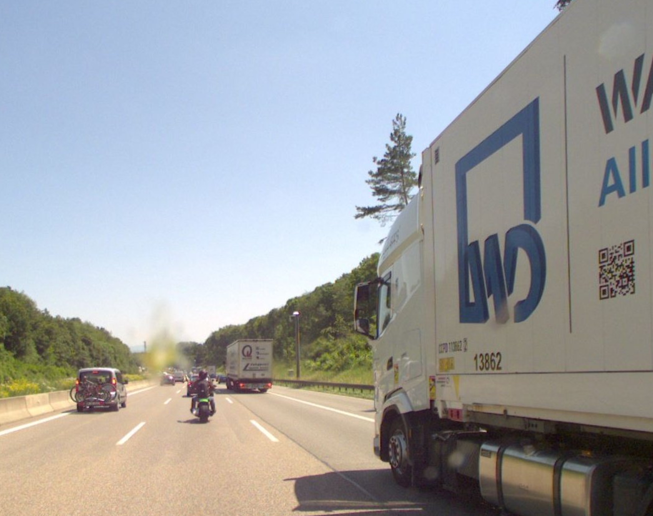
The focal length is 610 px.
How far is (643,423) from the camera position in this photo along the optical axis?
398cm

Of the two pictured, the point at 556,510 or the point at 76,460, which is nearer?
the point at 556,510

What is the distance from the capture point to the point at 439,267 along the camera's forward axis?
702cm

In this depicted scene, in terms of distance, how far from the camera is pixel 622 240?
420 cm

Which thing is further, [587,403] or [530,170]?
[530,170]

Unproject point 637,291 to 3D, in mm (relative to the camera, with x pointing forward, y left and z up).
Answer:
(4023, -1719, -238)

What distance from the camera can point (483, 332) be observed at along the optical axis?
583cm

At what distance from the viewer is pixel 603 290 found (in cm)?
431

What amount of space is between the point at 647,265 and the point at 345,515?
149 inches

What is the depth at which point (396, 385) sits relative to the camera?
8150 mm

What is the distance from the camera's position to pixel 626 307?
13.4 feet

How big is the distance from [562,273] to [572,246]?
0.20 metres

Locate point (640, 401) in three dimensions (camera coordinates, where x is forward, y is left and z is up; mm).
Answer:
(3905, -1747, -859)

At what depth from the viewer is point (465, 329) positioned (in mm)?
6201

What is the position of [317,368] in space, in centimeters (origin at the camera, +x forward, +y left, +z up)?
(7533, 158, -1346)

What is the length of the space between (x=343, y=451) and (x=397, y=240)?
4854 millimetres

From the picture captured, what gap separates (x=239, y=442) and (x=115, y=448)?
2.79m

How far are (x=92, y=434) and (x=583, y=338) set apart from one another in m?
13.0

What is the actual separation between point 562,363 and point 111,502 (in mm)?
4987

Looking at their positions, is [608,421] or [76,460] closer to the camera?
[608,421]

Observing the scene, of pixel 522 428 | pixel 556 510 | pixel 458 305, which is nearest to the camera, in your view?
pixel 556 510

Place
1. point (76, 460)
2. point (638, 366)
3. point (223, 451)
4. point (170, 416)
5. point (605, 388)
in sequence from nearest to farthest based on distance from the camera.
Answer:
point (638, 366) < point (605, 388) < point (76, 460) < point (223, 451) < point (170, 416)

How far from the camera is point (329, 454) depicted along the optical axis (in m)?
10.9
